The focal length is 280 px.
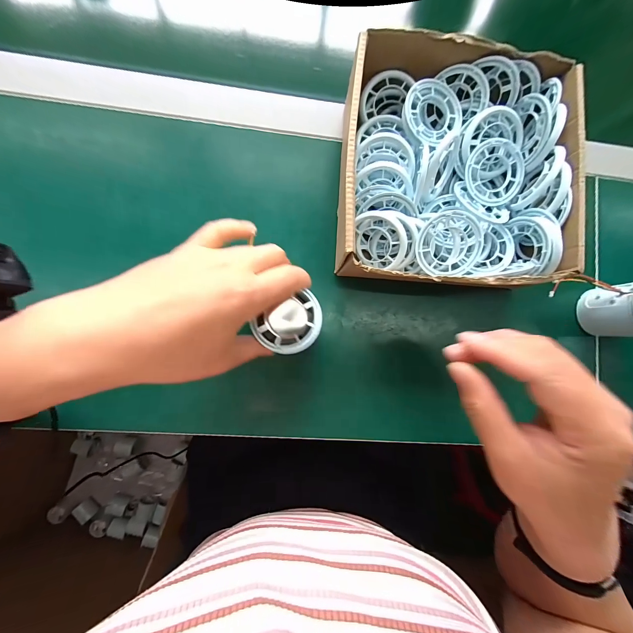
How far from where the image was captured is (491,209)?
27.1 centimetres

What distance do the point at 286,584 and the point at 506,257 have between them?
0.309m

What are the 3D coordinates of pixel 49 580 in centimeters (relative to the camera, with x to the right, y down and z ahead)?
(-76.8, 75.9, 80.7)

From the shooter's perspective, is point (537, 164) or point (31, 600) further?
point (31, 600)

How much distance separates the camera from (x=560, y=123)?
0.236 metres

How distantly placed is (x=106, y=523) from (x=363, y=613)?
3.379 feet

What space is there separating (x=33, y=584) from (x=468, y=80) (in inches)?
56.68

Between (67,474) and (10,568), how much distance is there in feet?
0.763

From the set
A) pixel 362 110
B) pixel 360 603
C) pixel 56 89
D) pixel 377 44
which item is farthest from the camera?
pixel 56 89

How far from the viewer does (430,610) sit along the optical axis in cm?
17.7

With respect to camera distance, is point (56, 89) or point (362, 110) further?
point (56, 89)

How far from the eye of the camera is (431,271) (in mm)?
255

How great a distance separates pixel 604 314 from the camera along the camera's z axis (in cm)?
27.6

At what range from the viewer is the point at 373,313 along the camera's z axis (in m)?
0.282

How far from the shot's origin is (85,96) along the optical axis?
0.447 m

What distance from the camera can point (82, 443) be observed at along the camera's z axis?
2.807ft

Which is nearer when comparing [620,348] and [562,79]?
[562,79]

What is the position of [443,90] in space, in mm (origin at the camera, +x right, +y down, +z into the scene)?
(115, -204, 253)

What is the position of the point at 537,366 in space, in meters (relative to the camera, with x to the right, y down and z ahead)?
(0.118, 0.027, 0.149)

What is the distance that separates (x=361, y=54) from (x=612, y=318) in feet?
1.072

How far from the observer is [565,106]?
0.236m

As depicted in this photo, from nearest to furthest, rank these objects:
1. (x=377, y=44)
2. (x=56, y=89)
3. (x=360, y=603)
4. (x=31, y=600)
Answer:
1. (x=360, y=603)
2. (x=377, y=44)
3. (x=56, y=89)
4. (x=31, y=600)

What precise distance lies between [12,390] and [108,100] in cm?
55.4
